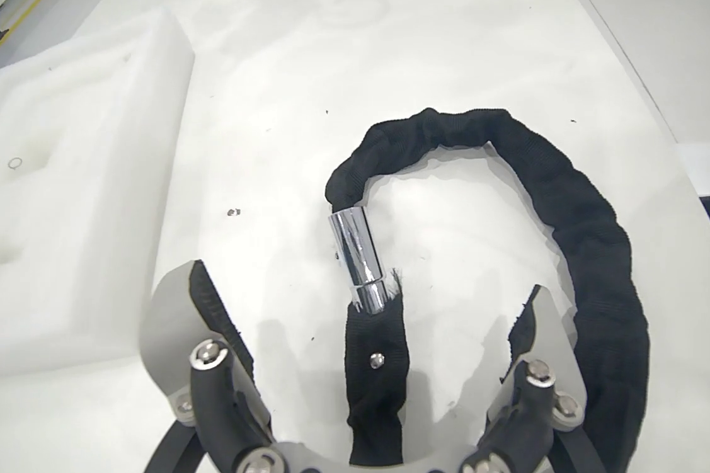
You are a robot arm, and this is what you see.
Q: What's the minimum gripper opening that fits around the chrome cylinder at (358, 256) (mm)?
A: 15 mm
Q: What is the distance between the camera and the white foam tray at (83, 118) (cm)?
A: 21.8 cm
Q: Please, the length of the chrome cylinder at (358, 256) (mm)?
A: 48 mm
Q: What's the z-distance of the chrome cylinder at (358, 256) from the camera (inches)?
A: 5.2 in
